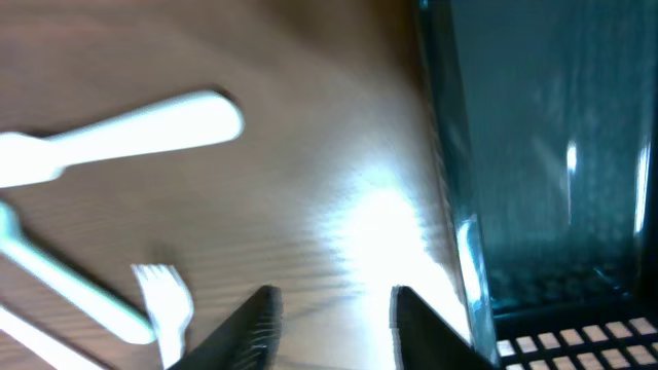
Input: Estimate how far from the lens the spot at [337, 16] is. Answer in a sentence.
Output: That's 15.4 cm.
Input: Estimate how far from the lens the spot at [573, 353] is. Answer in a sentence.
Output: That's 17.5 cm.
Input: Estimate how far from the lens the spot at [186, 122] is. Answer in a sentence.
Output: That's 17.3 cm.
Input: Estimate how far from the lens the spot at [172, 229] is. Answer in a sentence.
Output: That's 20.0 cm.
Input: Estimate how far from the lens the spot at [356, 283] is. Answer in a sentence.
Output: That's 20.8 cm.
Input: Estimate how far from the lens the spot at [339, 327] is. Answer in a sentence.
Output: That's 22.1 cm.
